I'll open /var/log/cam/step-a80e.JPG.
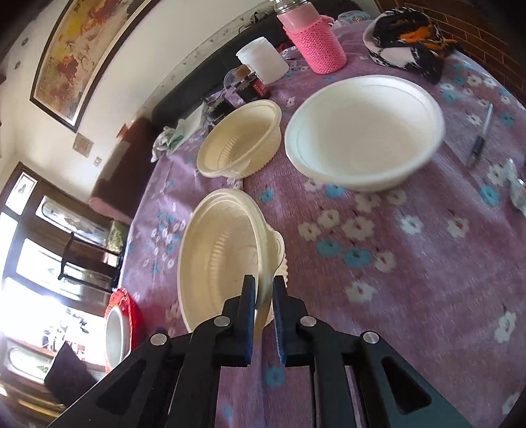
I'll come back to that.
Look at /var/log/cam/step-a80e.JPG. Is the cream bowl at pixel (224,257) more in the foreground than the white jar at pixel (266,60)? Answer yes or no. Yes
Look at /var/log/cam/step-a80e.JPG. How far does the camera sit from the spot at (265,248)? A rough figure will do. The depth at the spot at (265,248) is 12 cm.
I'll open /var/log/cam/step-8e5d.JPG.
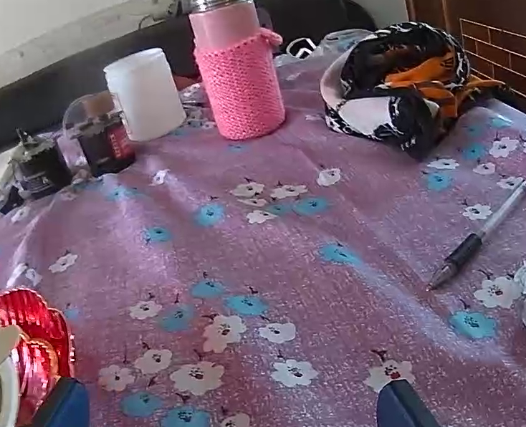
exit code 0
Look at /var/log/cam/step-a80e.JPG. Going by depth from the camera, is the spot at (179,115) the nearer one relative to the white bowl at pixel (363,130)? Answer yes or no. No
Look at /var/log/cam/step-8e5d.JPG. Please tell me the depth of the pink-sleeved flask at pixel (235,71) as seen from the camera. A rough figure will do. From where the picture was taken, the pink-sleeved flask at pixel (235,71) is about 43 cm away.
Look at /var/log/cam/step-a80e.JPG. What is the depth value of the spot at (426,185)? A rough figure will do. The distance from the camera to the spot at (426,185) is 14 cm.
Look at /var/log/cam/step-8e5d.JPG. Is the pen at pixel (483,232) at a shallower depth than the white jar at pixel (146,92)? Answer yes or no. Yes
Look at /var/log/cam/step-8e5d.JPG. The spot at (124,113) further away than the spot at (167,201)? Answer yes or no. Yes
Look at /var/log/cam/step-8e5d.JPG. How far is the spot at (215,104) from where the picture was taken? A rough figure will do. The spot at (215,104) is at a depth of 46 cm.
